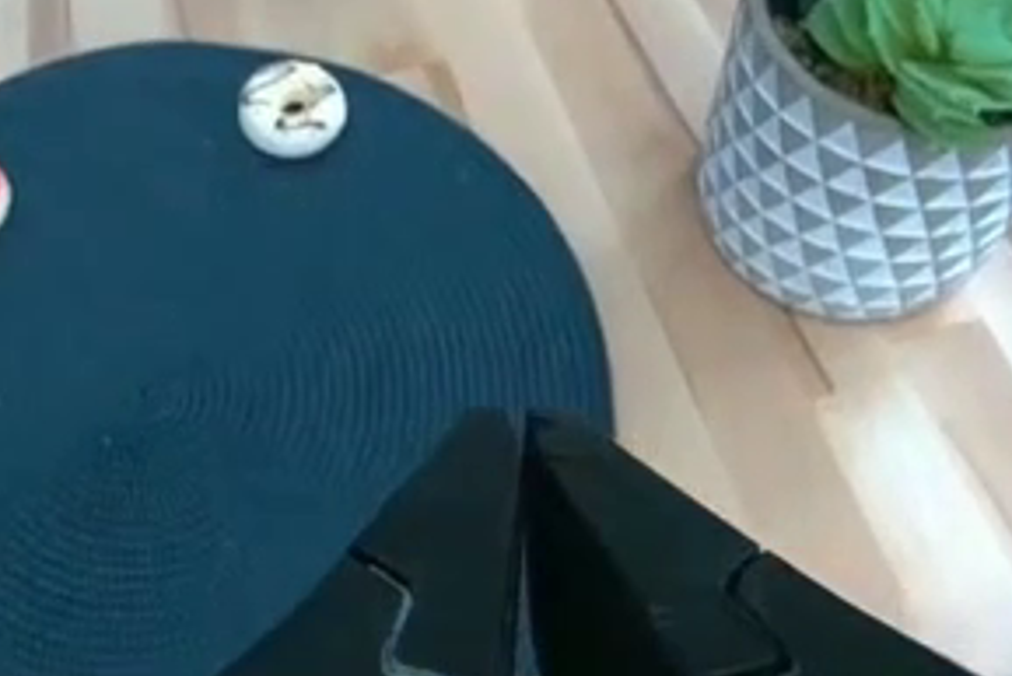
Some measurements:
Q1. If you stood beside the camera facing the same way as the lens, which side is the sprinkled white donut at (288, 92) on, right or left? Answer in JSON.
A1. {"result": "left"}

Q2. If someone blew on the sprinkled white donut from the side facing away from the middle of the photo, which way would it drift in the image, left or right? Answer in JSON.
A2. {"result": "right"}

